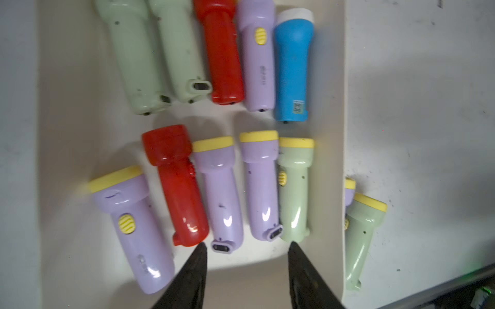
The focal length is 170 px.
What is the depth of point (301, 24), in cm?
19.2
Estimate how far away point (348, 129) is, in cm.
26.5
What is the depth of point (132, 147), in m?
0.200
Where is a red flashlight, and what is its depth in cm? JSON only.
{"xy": [165, 142], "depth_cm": 16.9}
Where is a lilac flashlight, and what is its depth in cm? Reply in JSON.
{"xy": [260, 142], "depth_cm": 18.7}
